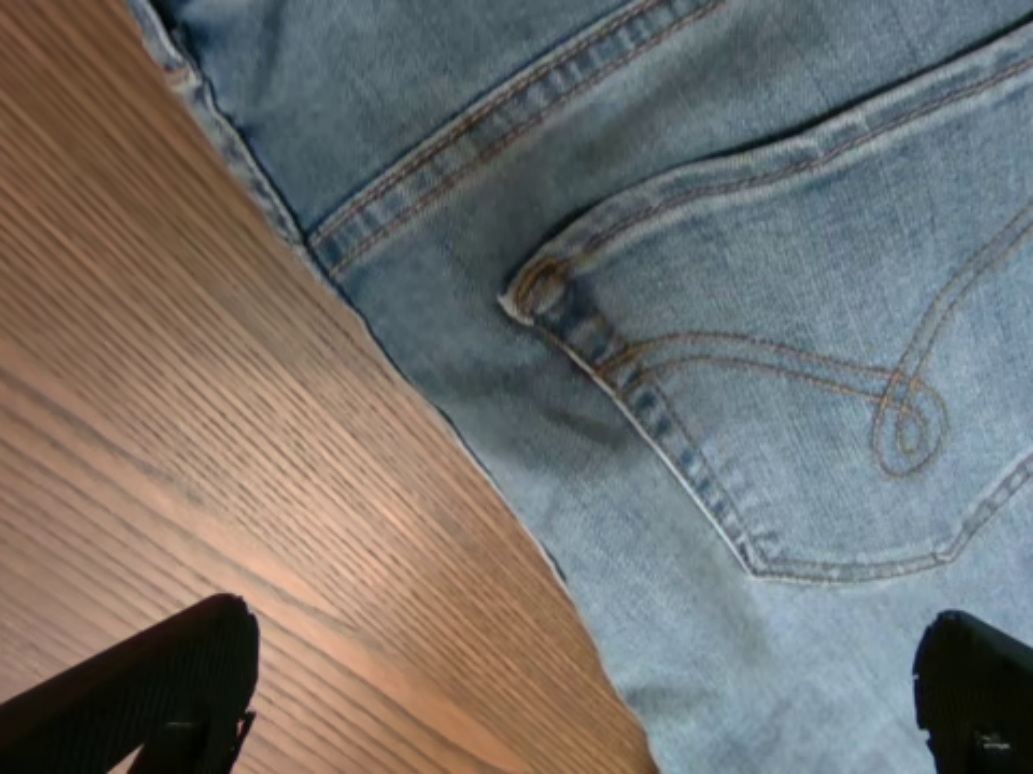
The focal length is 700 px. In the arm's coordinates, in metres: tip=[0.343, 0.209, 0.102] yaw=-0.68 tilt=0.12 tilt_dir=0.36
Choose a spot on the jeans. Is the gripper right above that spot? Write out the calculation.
Jeans: at (801, 267)
Spot straight below the gripper: (566, 376)
Error right in the image ≈ 0.064 m
Error up in the image ≈ 0.030 m
Image right, in the arm's axes = (cos(yaw), sin(yaw)) = (cos(-0.68), sin(-0.68)) = (0.778, -0.629)
Image up, in the arm's axes = (-sin(yaw), cos(yaw)) = (0.629, 0.778)
Move = error right × image right + error up × image up = 0.064 × (0.778, -0.629) + 0.030 × (0.629, 0.778) = (0.069, -0.017) m
Target = tip + move = (0.343, 0.209) + (0.069, -0.017) = (0.412, 0.192) m
Length of the move = √(0.069² + (-0.017)²) = 0.071 m
Lined up (within 0.02 m)? 0.071 ≥ 0.02, so no
